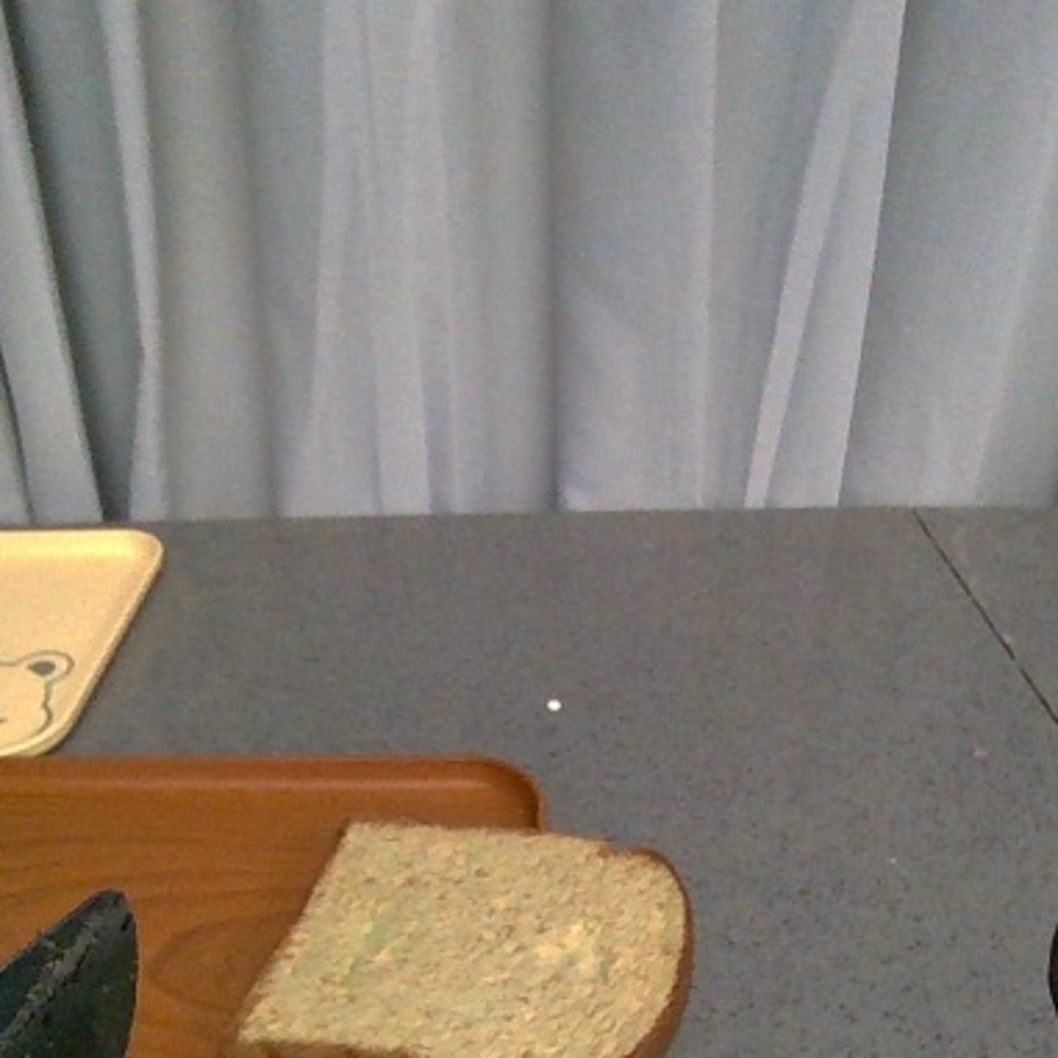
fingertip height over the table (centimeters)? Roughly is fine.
24 cm.
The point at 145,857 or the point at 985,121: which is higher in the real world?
The point at 985,121.
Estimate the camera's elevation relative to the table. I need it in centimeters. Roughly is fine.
31 cm.
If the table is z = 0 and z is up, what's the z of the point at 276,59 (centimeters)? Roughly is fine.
27 cm.
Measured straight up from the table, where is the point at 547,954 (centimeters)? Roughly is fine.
3 cm.
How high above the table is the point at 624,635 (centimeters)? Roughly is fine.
0 cm.
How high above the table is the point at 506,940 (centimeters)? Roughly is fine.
3 cm.
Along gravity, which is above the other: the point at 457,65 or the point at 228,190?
The point at 457,65.
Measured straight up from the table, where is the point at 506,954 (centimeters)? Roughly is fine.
3 cm.
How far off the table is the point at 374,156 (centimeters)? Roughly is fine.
22 cm.
